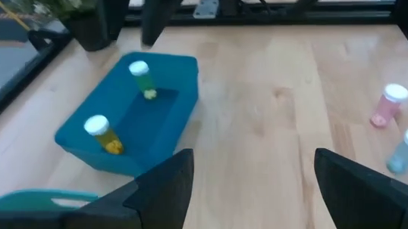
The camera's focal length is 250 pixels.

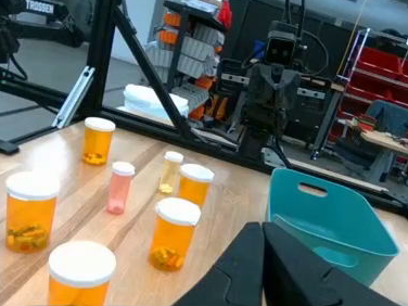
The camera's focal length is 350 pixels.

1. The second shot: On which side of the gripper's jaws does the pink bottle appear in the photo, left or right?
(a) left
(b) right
a
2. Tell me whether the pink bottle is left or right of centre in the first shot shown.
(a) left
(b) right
b
